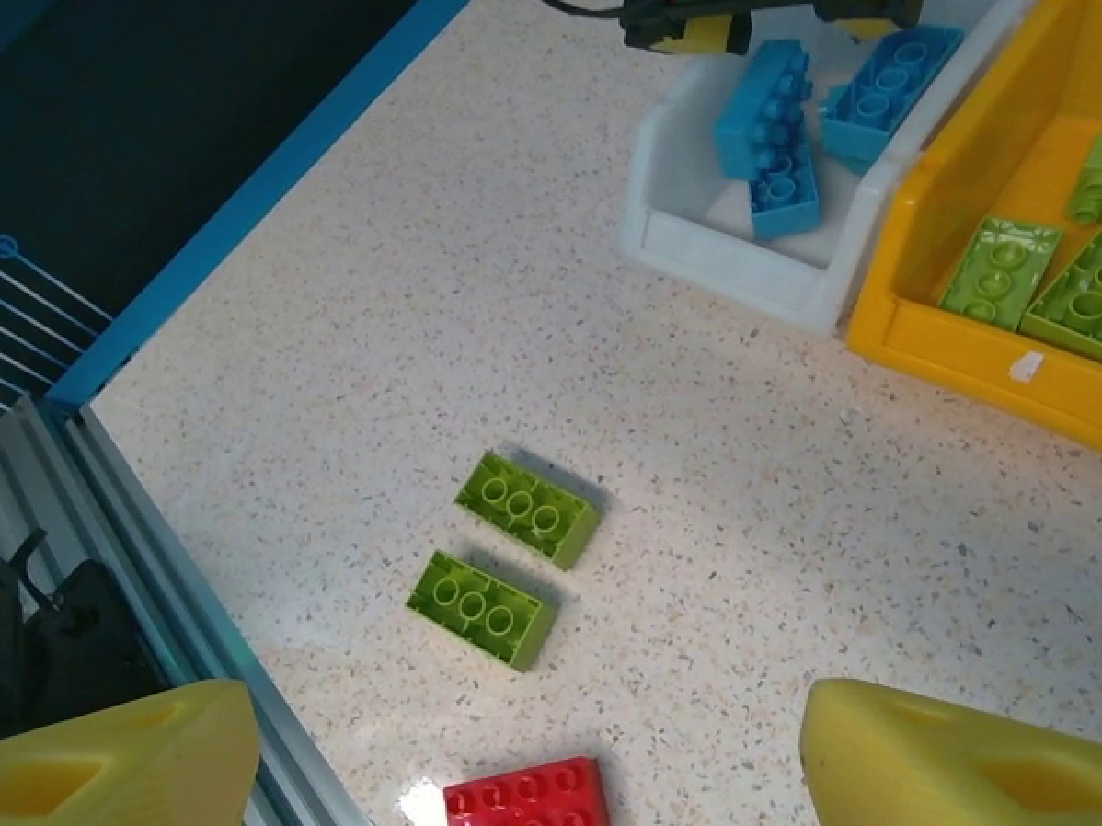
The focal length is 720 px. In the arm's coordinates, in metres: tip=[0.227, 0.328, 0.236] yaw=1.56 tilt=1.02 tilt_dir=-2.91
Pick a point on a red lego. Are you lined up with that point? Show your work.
Red lego: pixel (528, 810)
Going straight down, the gripper lands at: (743, 806)
Offset right in the picture ≈ -0.081 m
Offset up in the picture ≈ 0.000 m
Picture right, in the arm's axes = (cos(yaw), sin(yaw)) = (cos(1.56), sin(1.56)) = (0.011, 1.000)
Picture up, in the arm's axes = (-sin(yaw), cos(yaw)) = (-1.000, 0.011)
Move = offset right × picture right + offset up × picture up = -0.081 × (0.011, 1.000) + 0.000 × (-1.000, 0.011) = (-0.001, -0.081) m
Goal = tip + move = (0.227, 0.328) + (-0.001, -0.081) = (0.226, 0.247) m
Length of the move = √((-0.001)² + (-0.081)²) = 0.081 m
Lined up (within 0.02 m)? 0.081 ≥ 0.02, so no
